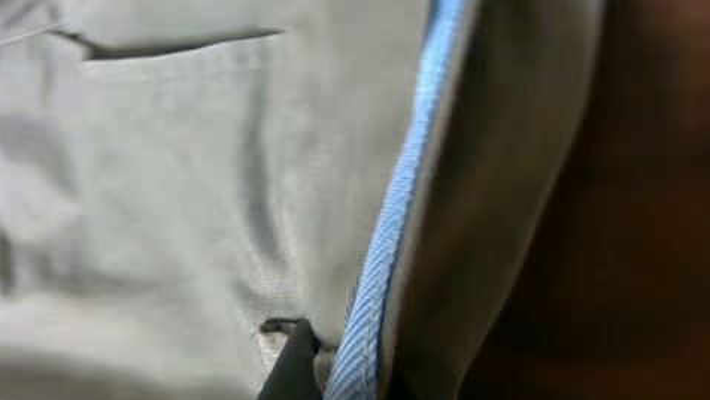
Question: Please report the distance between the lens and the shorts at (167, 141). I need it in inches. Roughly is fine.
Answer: 7

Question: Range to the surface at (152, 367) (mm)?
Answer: 176

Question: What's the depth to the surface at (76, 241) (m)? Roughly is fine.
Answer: 0.20

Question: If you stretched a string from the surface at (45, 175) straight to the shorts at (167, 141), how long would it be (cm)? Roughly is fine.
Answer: 8

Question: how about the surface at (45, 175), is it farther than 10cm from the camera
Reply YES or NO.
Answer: YES

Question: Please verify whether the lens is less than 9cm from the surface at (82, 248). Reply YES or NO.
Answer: NO

